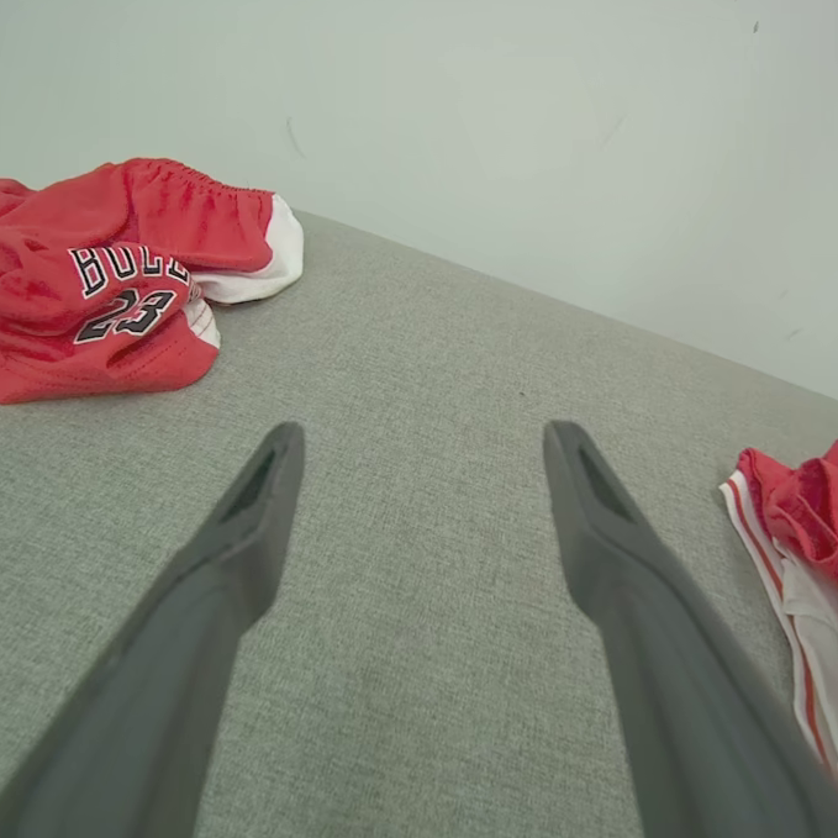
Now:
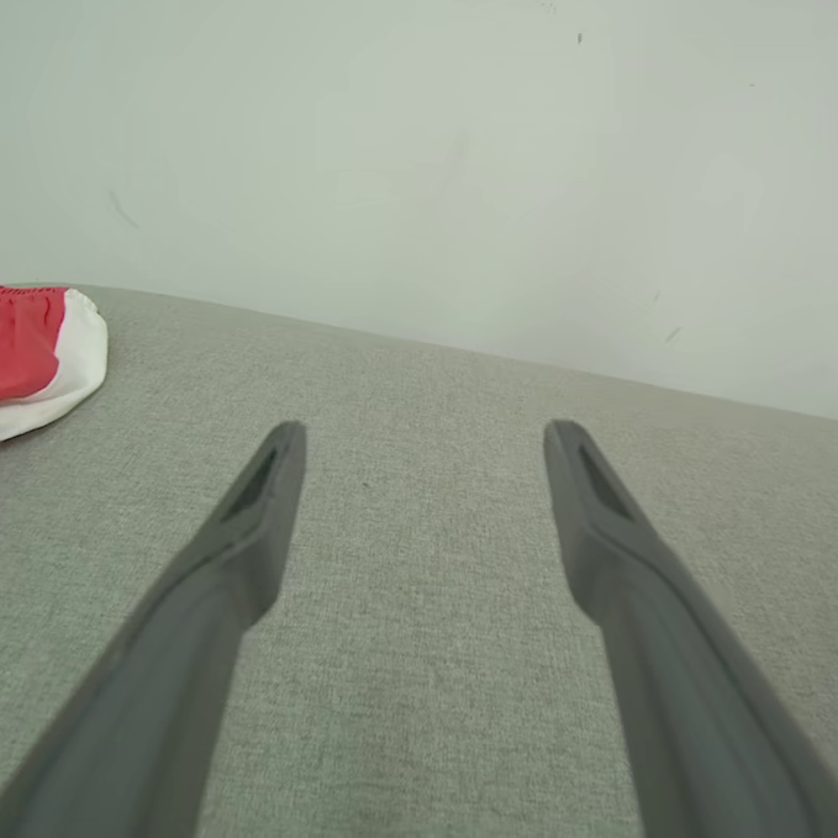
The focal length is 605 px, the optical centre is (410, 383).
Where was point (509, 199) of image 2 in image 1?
[658, 177]
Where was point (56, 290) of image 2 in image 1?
[265, 193]
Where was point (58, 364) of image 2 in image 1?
[272, 252]
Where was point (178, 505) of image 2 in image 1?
[371, 378]
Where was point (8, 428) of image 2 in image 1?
[236, 294]
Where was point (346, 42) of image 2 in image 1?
[530, 6]
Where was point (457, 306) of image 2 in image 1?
[585, 274]
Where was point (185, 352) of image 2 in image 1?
[361, 265]
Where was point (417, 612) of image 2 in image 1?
hidden
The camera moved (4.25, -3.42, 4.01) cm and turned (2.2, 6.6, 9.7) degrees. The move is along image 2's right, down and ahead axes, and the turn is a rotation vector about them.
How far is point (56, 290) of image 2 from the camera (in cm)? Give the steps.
Match in image 1: (265, 193)
Lens distortion: small
Corrected for the turn = (265, 193) rotated by (-2.2, -6.6, -9.7) degrees = (162, 245)
Parallax in x = 162 - 56 = 106 px
Pixels from centre = 162 - 410 = -248 px
Depth = (focal length * move right - pixels from centre * move ahead) / parallax = (605 * 4.25 - (-248) * 4.01) / 106 = (2571.25 - (-994.48)) / 106 = 3565.73 / 106 = 33.6 cm
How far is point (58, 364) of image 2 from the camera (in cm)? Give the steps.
Match in image 1: (272, 252)
Lens distortion: small
Corrected for the turn = (272, 252) rotated by (-2.2, -6.6, -9.7) degrees = (179, 304)
Parallax in x = 179 - 58 = 121 px
Pixels from centre = 179 - 410 = -231 px
Depth = (focal length * move right - pixels from centre * move ahead) / parallax = (605 * 4.25 - (-231) * 4.01) / 121 = (2571.25 - (-926.31)) / 121 = 3497.56 / 121 = 28.9 cm
